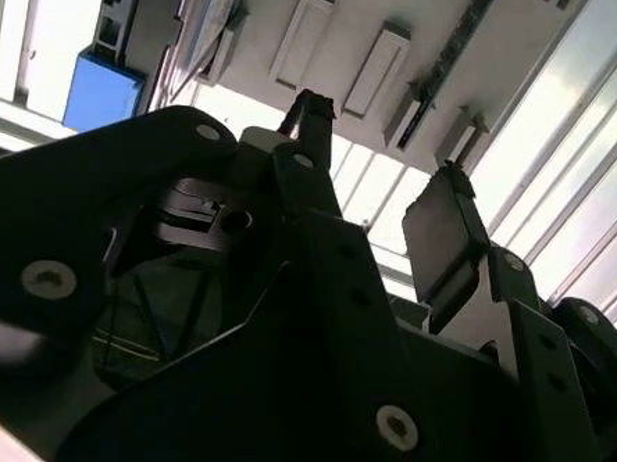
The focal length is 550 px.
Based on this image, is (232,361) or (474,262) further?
(474,262)

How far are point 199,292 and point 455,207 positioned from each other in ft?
4.291

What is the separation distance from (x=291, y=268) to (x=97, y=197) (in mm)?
31

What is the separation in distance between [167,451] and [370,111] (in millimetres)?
281

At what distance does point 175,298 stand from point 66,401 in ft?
4.621

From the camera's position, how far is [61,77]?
0.343 m

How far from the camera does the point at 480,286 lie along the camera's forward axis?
116 millimetres

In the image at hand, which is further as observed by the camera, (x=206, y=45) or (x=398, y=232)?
(x=398, y=232)

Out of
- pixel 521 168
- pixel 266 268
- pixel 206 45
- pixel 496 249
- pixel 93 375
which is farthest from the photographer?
pixel 521 168

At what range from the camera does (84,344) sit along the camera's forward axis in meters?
0.067

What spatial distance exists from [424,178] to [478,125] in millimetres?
61

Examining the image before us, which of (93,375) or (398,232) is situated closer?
(93,375)

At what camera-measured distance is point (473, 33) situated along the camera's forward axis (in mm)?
272

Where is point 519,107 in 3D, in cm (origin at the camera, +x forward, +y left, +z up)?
(32.9, -13.0, 7.6)

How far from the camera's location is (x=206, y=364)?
7.2 centimetres

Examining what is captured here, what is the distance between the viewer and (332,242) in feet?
0.291

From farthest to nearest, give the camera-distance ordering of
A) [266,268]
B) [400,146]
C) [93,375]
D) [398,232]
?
1. [398,232]
2. [400,146]
3. [266,268]
4. [93,375]

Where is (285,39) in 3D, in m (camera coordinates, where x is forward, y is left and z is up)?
(0.299, 0.013, 0.106)

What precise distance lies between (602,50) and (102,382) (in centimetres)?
33.1

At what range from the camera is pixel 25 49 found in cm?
33.5

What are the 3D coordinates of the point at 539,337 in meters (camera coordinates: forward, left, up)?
(0.093, -0.039, -0.018)

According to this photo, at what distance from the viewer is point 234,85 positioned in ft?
1.077

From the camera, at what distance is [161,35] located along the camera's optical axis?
0.165 meters
